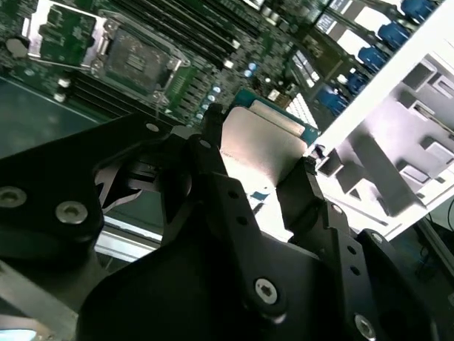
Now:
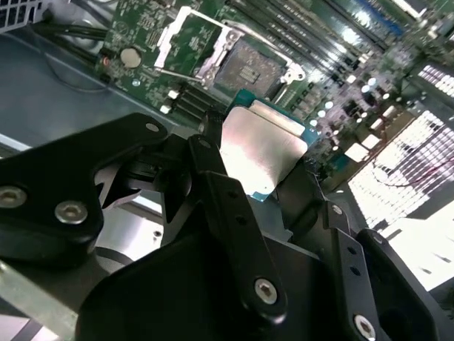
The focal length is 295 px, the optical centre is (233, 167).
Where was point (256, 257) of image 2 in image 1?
on the gripper
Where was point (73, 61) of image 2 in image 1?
out of view
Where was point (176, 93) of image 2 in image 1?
[67, 82]
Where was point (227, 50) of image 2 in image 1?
[110, 39]
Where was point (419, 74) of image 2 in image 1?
[293, 59]
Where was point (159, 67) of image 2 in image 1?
[35, 56]
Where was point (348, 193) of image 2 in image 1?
hidden
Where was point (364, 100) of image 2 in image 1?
[251, 84]
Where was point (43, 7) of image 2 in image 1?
out of view
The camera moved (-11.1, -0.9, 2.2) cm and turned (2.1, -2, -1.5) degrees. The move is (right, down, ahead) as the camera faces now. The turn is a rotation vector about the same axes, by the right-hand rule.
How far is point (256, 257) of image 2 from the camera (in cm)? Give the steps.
Same point in image 1: it moves with the camera, so can't triangulate
Depth ≈ 6.9 cm
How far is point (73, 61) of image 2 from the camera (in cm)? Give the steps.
Same point in image 1: out of view, so can't triangulate
Depth ≈ 31.2 cm
